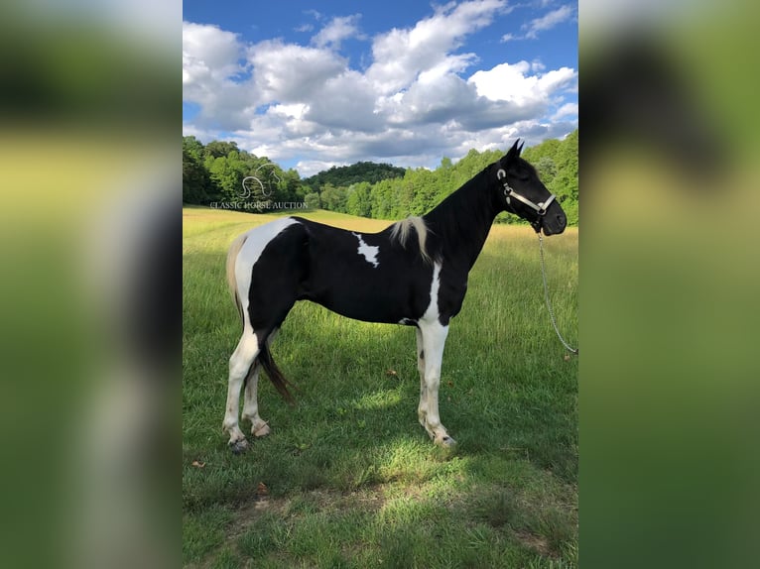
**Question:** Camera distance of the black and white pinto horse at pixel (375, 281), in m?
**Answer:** Maybe 3.276 meters.

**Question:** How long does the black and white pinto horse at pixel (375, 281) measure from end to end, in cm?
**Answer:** It comes to about 247.2 centimeters.

